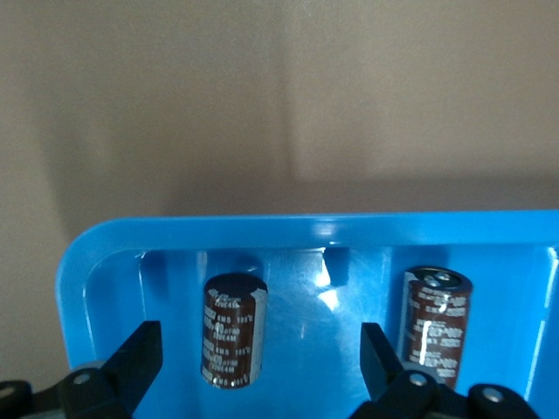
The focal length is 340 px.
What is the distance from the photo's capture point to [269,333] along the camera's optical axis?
182 millimetres

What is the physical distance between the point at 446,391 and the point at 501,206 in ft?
0.346

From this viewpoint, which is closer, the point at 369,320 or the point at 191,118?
the point at 191,118

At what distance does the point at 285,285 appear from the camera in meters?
0.175

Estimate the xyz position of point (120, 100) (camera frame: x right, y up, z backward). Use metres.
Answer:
(-0.073, 0.051, -0.152)

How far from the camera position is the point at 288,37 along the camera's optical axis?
147 mm

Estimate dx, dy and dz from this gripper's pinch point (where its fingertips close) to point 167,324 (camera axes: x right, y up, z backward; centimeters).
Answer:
(-5.0, 0.4, -1.4)

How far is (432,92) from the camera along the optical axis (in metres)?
0.154

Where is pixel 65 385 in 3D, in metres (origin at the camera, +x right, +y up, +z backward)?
(-0.066, -0.053, -0.103)

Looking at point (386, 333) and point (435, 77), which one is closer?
point (435, 77)

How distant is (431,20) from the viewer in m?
0.146

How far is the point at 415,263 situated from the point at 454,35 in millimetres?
108

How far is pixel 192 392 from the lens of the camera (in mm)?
190

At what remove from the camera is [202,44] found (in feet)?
0.482

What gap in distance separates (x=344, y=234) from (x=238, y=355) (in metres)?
0.074

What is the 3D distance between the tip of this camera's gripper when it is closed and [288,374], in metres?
0.040

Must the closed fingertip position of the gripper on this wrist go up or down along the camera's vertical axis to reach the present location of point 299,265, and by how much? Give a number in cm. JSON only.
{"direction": "up", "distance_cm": 3.5}

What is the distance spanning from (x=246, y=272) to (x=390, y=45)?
126 mm

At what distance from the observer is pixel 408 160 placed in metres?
0.162

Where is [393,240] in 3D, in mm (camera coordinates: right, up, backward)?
(45, -11, -137)

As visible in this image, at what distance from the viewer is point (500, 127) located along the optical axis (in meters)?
0.159

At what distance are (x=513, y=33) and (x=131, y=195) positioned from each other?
7.45 inches

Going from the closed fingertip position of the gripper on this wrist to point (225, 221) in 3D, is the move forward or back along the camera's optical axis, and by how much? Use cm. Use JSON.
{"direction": "back", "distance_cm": 3.1}

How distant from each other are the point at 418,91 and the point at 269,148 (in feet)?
0.240

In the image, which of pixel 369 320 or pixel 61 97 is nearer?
pixel 61 97
